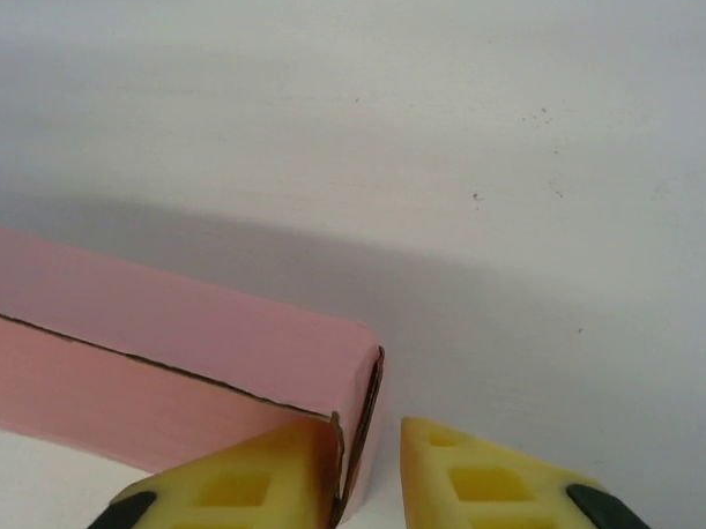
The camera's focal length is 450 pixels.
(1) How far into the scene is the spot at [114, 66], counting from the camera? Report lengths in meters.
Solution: 0.293
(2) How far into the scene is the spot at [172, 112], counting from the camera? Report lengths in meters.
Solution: 0.271
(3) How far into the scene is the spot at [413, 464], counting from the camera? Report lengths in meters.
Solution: 0.084
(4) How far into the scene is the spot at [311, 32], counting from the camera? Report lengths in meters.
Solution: 0.292
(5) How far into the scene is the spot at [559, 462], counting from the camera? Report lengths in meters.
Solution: 0.177
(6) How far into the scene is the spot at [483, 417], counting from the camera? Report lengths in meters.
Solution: 0.186
